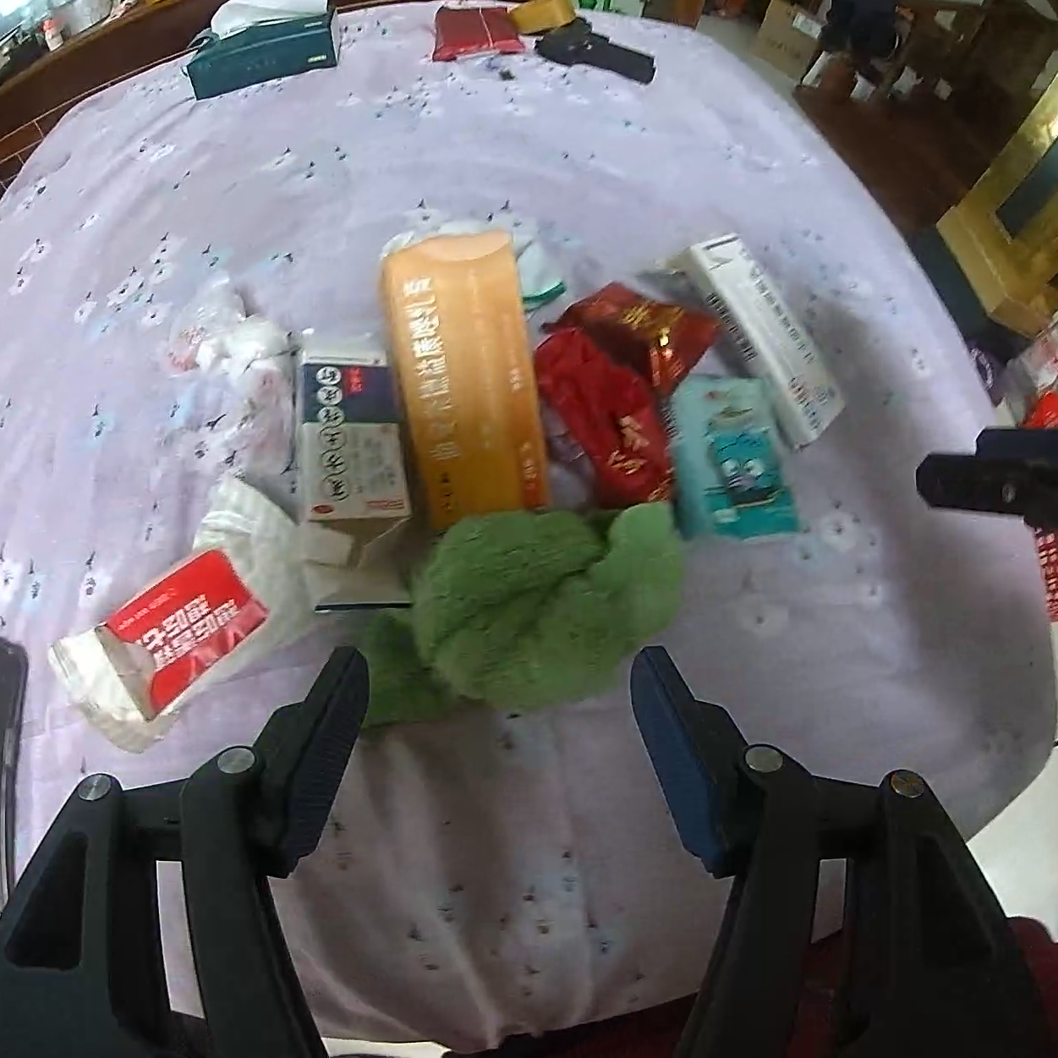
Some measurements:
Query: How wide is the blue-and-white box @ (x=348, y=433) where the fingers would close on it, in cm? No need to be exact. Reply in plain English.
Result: The breadth of the blue-and-white box @ (x=348, y=433) is about 4 cm.
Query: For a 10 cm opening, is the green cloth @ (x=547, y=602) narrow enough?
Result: Yes
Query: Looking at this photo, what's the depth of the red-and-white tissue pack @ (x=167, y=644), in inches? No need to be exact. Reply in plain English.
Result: Looking through the camera, the red-and-white tissue pack @ (x=167, y=644) is about 6 in away.
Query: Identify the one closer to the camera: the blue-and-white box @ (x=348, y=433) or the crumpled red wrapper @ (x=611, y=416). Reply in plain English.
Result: Comparing the blue-and-white box @ (x=348, y=433) with the crumpled red wrapper @ (x=611, y=416), the nearer to the camera is the blue-and-white box.
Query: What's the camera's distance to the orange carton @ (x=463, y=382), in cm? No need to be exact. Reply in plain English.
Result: Looking through the camera, the orange carton @ (x=463, y=382) is about 18 cm away.
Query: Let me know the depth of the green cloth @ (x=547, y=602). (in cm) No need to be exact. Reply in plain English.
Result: The camera sees the green cloth @ (x=547, y=602) at a depth of 15 cm.
